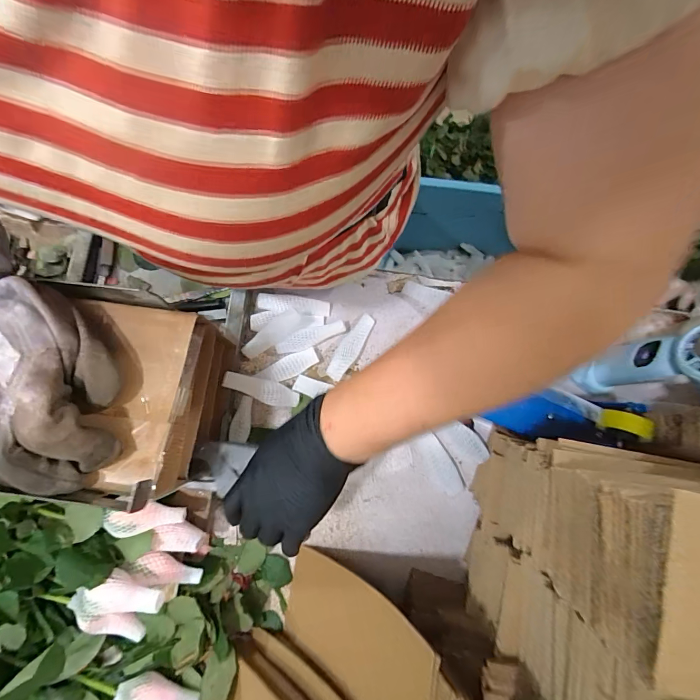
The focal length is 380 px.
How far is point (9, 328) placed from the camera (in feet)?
0.831

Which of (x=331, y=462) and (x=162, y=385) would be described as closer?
(x=331, y=462)

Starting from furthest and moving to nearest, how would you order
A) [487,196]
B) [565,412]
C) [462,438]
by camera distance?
[487,196], [462,438], [565,412]

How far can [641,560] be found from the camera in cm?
18.4

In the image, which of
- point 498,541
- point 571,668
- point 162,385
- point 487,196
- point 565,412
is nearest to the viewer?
point 571,668

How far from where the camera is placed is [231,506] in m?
0.327

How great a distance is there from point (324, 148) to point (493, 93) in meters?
0.070

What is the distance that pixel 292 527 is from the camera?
0.293m

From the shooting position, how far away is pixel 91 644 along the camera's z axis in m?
0.371

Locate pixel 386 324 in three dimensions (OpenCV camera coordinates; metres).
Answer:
(0.046, -0.032, 0.486)

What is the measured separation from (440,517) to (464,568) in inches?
2.42

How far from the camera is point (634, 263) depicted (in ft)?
0.659

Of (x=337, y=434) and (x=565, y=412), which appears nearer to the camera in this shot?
(x=337, y=434)

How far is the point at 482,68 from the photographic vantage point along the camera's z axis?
14.1 centimetres

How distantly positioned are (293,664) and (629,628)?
32.8 centimetres

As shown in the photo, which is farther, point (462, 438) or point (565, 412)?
point (462, 438)

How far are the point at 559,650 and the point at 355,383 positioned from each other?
0.220m

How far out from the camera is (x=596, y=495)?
0.707 ft

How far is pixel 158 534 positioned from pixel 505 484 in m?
0.348

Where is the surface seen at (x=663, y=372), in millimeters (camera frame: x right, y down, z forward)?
(302, 22, 367)

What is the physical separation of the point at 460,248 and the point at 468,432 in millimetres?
1036

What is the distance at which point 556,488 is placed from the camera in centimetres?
26.6

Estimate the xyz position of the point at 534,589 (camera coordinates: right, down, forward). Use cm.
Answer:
(14.8, 19.2, 30.5)
